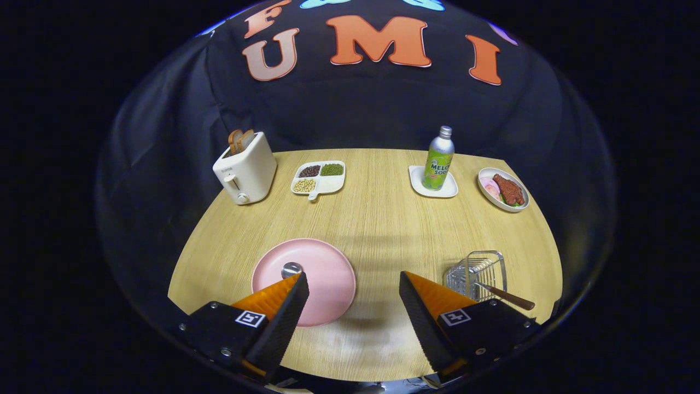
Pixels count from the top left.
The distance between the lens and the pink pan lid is 307 mm.
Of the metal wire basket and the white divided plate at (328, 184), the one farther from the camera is the white divided plate.
